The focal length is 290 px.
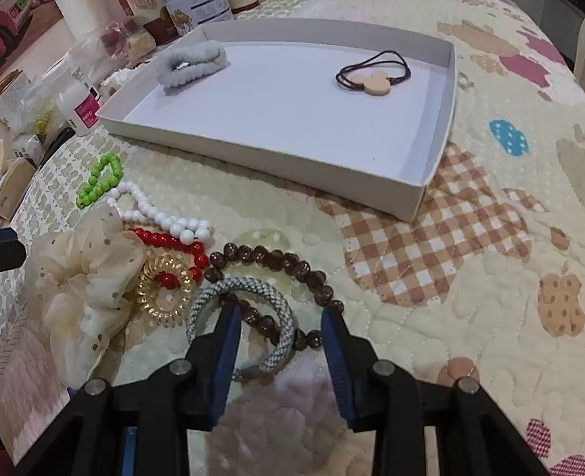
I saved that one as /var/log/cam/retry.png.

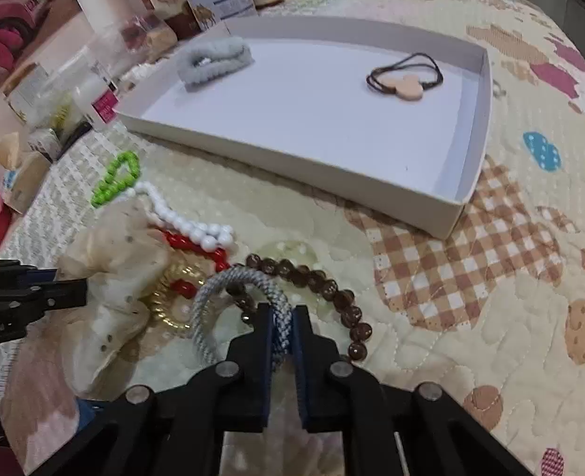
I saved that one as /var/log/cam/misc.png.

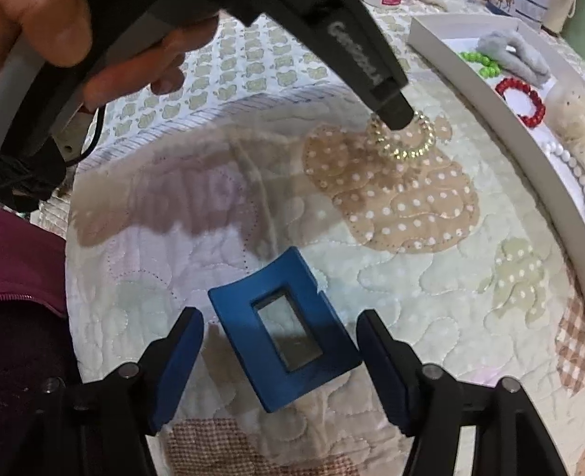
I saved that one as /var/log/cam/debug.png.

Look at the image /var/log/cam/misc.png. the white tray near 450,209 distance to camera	4.8 inches.
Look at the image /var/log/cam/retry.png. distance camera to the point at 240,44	12.5 inches.
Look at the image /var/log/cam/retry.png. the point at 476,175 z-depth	6.7 inches.
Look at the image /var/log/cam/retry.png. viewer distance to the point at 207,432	4.9 inches.
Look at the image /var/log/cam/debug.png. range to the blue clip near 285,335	5.7 inches.
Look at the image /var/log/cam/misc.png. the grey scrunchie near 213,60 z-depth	10.2 inches.
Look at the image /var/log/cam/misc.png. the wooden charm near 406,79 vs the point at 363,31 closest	The wooden charm near 406,79.
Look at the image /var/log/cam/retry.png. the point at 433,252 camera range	6.0 inches.
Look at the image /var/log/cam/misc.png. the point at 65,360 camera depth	5.2 inches.
